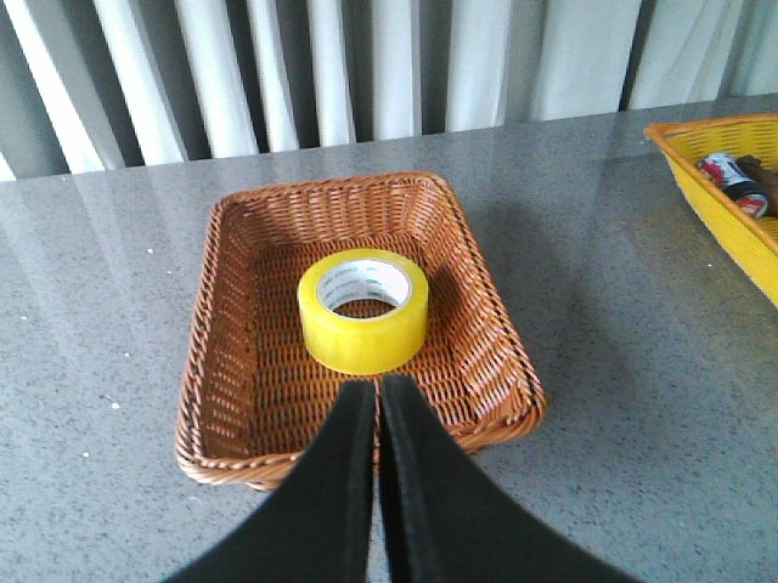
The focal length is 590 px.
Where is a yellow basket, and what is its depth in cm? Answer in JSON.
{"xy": [749, 239], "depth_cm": 53.9}
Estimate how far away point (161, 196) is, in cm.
74.3
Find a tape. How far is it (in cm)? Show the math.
Location: (349, 345)
Opposite edges: (300, 312), (427, 312)
Span in pixels = 427 - 300 = 127 px
Physical span ≈ 10.3 cm
Depth = focal length * physical span / span in pixels = 590 * 10.3 / 127 = 47.9 cm
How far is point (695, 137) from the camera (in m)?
0.671
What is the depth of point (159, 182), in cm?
76.9
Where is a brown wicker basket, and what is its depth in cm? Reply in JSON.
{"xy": [258, 397], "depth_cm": 48.2}
